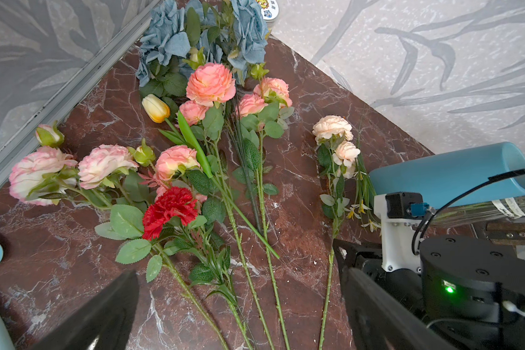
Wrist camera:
Q: How far is it, along the gripper's heading, from the fingertips to the blue vase?
1: 23.5 cm 2: 36.3 cm
A: 1
Q: Could you tell me how far to the left or right the green stem @ (157, 247) is from the fingers?
1: right 10.9 cm 2: left 10.9 cm
A: 2
Q: Is the blue vase on the left or right of the gripper as seen in the photo?
1: right 2: left
A: 1
Q: How far is the red bloom laterally from where the fingertips are?
1: right 7.6 cm 2: left 7.6 cm
A: 2
Q: How much more forward travel do the fingers need to be level with the red bloom?
1: 6.9 cm 2: 14.0 cm
A: 2
Q: The green stem @ (157, 247): how far in front of the fingers, along the direction the hand points?
1: 50.8 cm 2: 97.7 cm 3: 13.7 cm 4: 26.4 cm
A: 3
